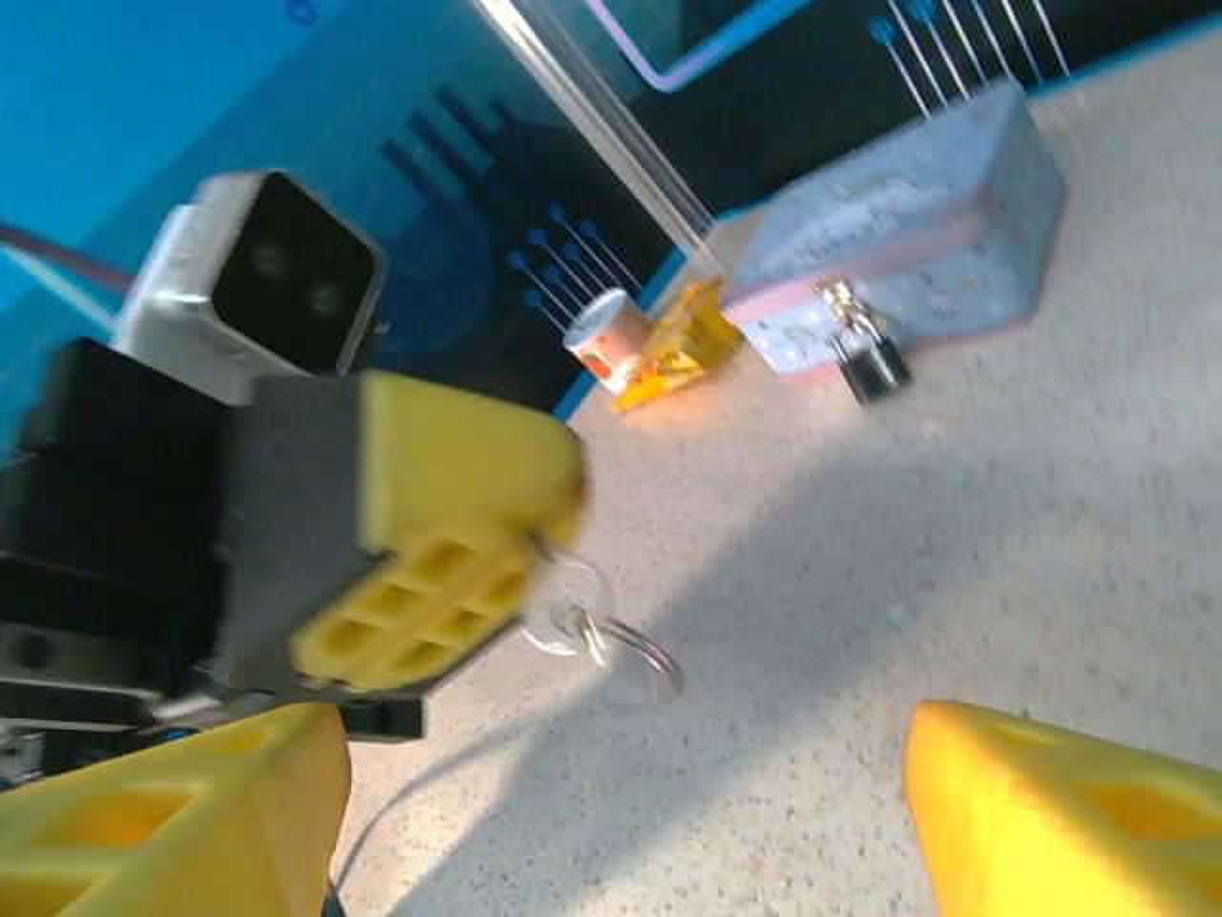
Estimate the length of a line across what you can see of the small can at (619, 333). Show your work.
Actual span ≈ 7.2 cm
Endpoints: (586, 367), (642, 311)
Apparent span = √((642 − 586)² + (367 − 311)²) = 79 px
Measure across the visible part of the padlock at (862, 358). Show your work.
Actual span ≈ 3.3 cm
Endpoints: (840, 370), (895, 343)
Apparent span = √((895 − 840)² + (370 − 343)²) = 61 px
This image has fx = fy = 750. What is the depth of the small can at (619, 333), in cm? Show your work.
Depth = focal length × actual span ÷ apparent span = 750 × 7.2 ÷ 79 = 68.4 cm
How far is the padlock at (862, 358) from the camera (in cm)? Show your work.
Depth = focal length × actual span ÷ apparent span = 750 × 3.3 ÷ 61 = 40.6 cm
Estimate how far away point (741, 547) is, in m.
0.43
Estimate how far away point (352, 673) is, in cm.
14.0
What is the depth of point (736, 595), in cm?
40.5
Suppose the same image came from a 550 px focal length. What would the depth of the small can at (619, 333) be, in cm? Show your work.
Depth = focal length × actual span ÷ apparent span = 550 × 7.2 ÷ 79 = 50.1 cm
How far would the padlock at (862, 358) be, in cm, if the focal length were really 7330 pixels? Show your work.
Depth = focal length × actual span ÷ apparent span = 7330 × 3.3 ÷ 61 = 396.5 cm
